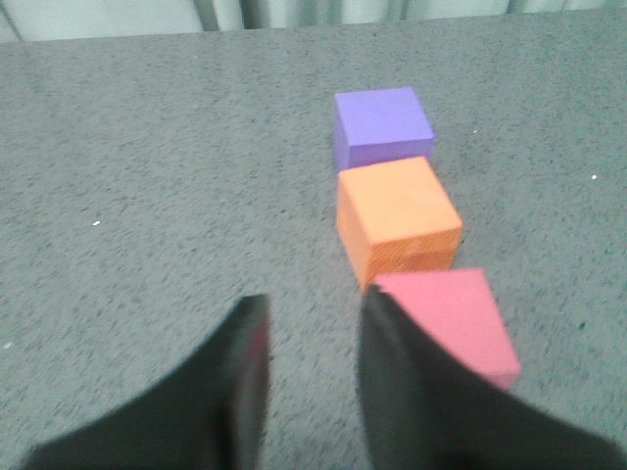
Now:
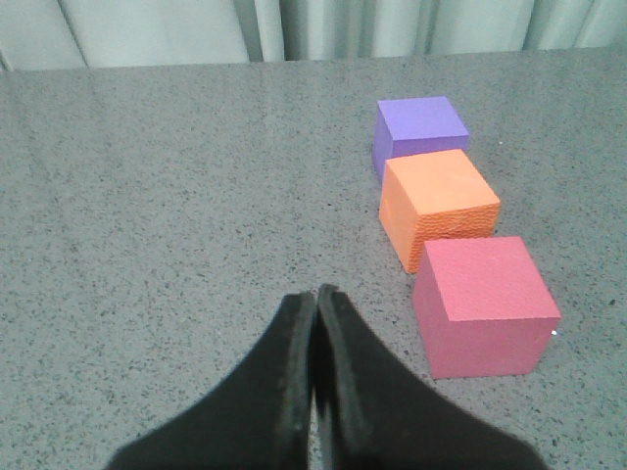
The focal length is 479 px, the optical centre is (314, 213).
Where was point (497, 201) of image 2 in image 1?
[458, 223]
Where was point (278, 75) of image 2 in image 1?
[234, 49]
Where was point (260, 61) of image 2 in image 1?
[214, 30]
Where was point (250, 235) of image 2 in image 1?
[194, 250]
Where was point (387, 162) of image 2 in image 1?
[341, 174]
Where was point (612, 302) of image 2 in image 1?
[582, 325]
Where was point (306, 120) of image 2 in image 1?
[262, 105]
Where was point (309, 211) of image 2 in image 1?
[260, 220]
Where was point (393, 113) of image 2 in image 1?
[352, 109]
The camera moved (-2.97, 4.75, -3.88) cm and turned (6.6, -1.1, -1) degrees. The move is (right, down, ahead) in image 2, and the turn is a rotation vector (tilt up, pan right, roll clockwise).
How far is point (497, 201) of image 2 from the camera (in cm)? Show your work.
Match in image 1: (458, 223)
Lens distortion: small
Corrected for the turn = (458, 223) rotated by (-6.6, 1.1, 1) degrees = (469, 281)
Parallax in y = 281 - 201 = 80 px
Pixels from centre = 281 - 213 = 68 px
Depth = (focal length · move down - pixels from centre · move ahead) / parallax = (479 · 4.75 - 68 · (-3.88)) / 80 = (2275.25 - (-263.84)) / 80 = 2539.09 / 80 = 31.7 cm
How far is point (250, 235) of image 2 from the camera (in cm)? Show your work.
Match in image 1: (194, 250)
Lens distortion: small
Corrected for the turn = (194, 250) rotated by (-6.6, 1.1, 1) degrees = (201, 304)
Parallax in y = 304 - 235 = 69 px
Pixels from centre = 304 - 213 = 91 px
Depth = (focal length · move down - pixels from centre · move ahead) / parallax = (479 · 4.75 - 91 · (-3.88)) / 69 = (2275.25 - (-353.08)) / 69 = 2628.33 / 69 = 38.1 cm
